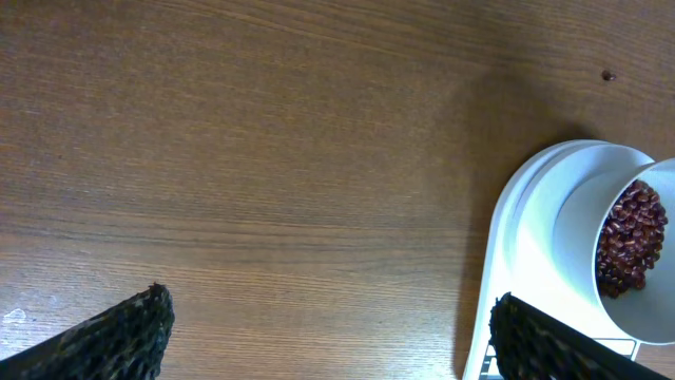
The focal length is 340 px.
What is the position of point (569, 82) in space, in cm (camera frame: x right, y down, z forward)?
(19.3, -9.0, 28.4)

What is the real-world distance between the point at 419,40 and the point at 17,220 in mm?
310

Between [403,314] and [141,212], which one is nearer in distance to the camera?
[141,212]

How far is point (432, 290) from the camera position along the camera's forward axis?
0.926 ft

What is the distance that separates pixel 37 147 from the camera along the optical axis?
0.740 feet

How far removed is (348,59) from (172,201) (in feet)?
0.537

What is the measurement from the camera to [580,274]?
0.214m

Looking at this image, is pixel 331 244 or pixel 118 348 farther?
pixel 331 244

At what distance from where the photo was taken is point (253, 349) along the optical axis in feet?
0.862

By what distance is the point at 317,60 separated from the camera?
250mm

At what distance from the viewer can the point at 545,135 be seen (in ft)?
0.935

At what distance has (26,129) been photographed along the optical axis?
0.734ft

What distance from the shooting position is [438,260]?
0.280 meters

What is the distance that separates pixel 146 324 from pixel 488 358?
0.276 m

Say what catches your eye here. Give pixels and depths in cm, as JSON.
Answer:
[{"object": "bowl", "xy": [579, 224], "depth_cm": 21.9}]

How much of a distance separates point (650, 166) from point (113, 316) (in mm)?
269

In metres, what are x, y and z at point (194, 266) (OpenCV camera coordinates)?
(-0.105, 0.055, 0.250)

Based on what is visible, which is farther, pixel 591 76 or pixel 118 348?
pixel 591 76
